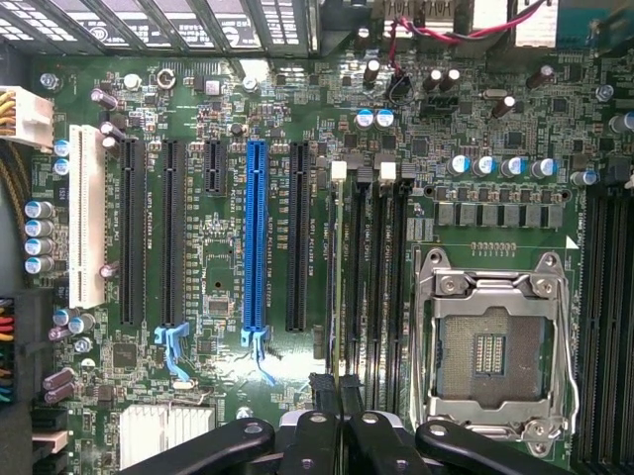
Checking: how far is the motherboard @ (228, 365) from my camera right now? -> 0.197 m
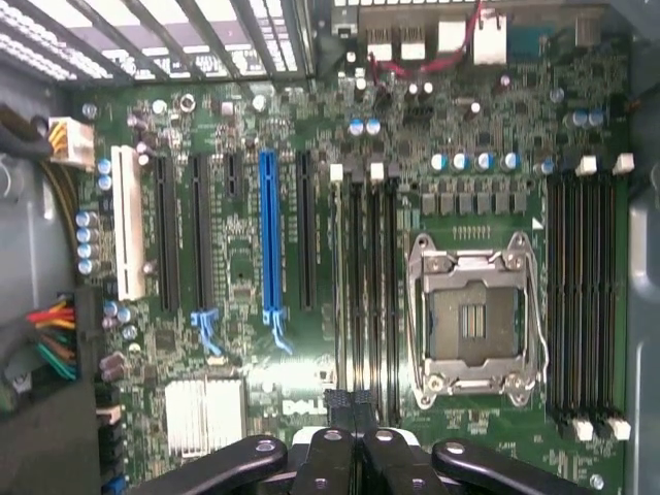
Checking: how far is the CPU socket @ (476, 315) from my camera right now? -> 0.237 m
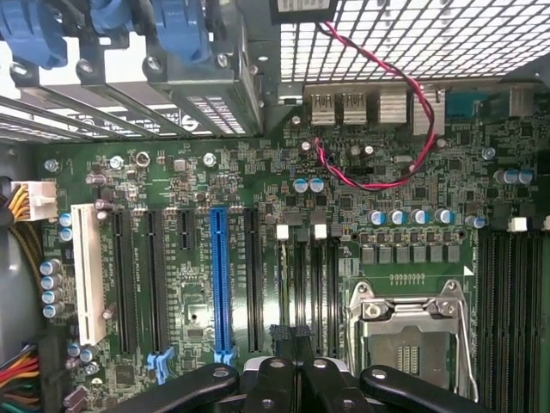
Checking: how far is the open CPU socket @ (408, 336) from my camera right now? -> 0.212 m
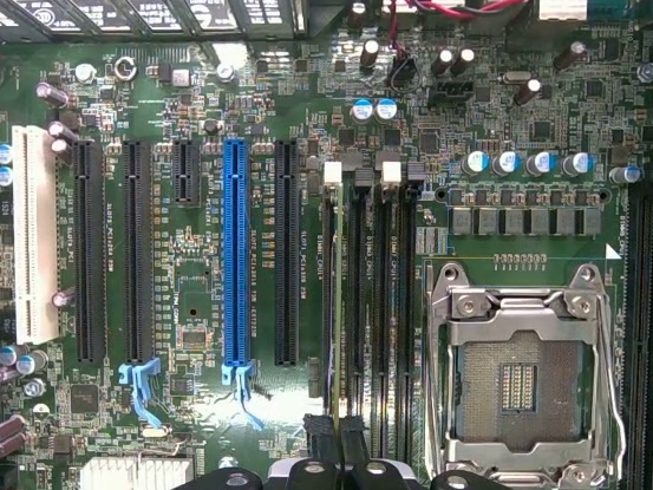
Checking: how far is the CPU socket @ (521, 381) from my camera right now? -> 0.192 m
